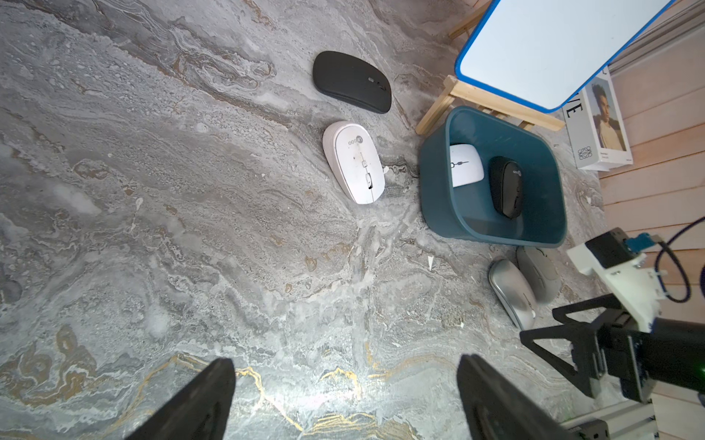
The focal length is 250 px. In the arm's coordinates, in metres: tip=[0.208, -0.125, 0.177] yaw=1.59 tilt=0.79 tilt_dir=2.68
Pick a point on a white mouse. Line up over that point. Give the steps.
White mouse: pixel (349, 147)
Going straight down, the gripper lands at: (276, 314)
Gap right in the picture ≈ 0.065 m
Gap up in the picture ≈ 0.167 m
Picture right, in the arm's axes = (cos(yaw), sin(yaw)) = (cos(1.59), sin(1.59)) = (-0.019, 1.000)
Picture up, in the arm's axes = (-sin(yaw), cos(yaw)) = (-1.000, -0.019)
Move = gap right · picture right + gap up · picture up = 0.065 · (-0.019, 1.000) + 0.167 · (-1.000, -0.019) = (-0.168, 0.062) m
New position = tip + move = (0.208, -0.125) + (-0.168, 0.062) = (0.040, -0.063) m
Length of the move = √((-0.168)² + 0.062²) = 0.179 m
Already lined up (within 0.02 m)? 0.179 ≥ 0.02, so no
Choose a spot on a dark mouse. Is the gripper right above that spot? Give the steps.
Dark mouse: pixel (346, 78)
Going straight down, the gripper lands at: (276, 314)
Gap right in the picture ≈ 0.067 m
Gap up in the picture ≈ 0.258 m
Picture right, in the arm's axes = (cos(yaw), sin(yaw)) = (cos(1.59), sin(1.59)) = (-0.019, 1.000)
Picture up, in the arm's axes = (-sin(yaw), cos(yaw)) = (-1.000, -0.019)
Move = gap right · picture right + gap up · picture up = 0.067 · (-0.019, 1.000) + 0.258 · (-1.000, -0.019) = (-0.259, 0.062) m
New position = tip + move = (0.208, -0.125) + (-0.259, 0.062) = (-0.051, -0.063) m
Length of the move = √((-0.259)² + 0.062²) = 0.266 m
Lined up (within 0.02 m)? 0.266 ≥ 0.02, so no
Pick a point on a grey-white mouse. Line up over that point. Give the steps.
Grey-white mouse: pixel (508, 281)
Going straight down, the gripper lands at: (276, 314)
Gap right in the picture ≈ 0.331 m
Gap up in the picture ≈ 0.027 m
Picture right, in the arm's axes = (cos(yaw), sin(yaw)) = (cos(1.59), sin(1.59)) = (-0.019, 1.000)
Picture up, in the arm's axes = (-sin(yaw), cos(yaw)) = (-1.000, -0.019)
Move = gap right · picture right + gap up · picture up = 0.331 · (-0.019, 1.000) + 0.027 · (-1.000, -0.019) = (-0.033, 0.330) m
New position = tip + move = (0.208, -0.125) + (-0.033, 0.330) = (0.175, 0.205) m
Length of the move = √((-0.033)² + 0.330²) = 0.332 m
Already lined up (within 0.02 m)? 0.332 ≥ 0.02, so no
